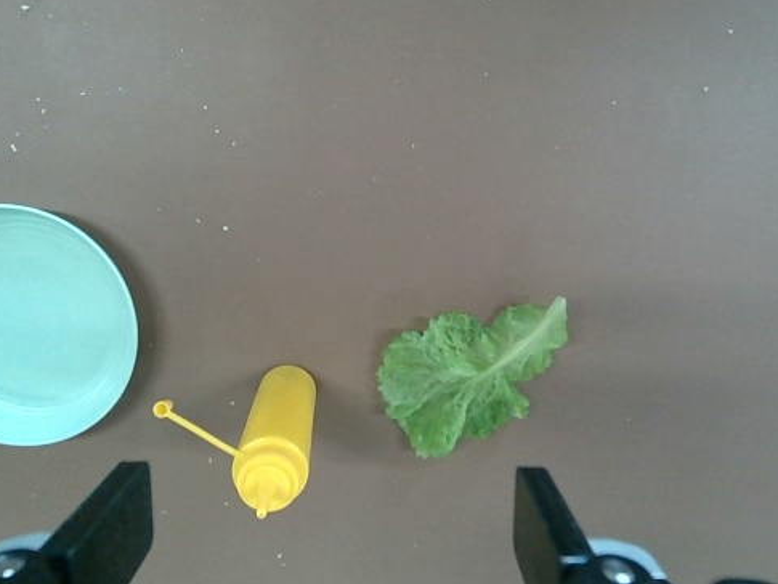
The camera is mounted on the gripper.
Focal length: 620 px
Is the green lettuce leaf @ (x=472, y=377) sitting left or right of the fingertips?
Right.
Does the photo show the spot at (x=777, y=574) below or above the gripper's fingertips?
Below.
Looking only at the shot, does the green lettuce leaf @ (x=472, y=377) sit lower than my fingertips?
No.
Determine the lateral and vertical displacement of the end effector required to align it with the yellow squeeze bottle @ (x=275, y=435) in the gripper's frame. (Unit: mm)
53 millimeters to the left, 80 millimeters down.
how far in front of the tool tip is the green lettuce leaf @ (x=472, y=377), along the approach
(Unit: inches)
~13.0 inches.
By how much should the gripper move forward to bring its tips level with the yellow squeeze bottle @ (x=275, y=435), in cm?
~21.9 centimeters.
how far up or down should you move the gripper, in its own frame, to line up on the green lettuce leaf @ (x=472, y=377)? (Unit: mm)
79 millimeters down.
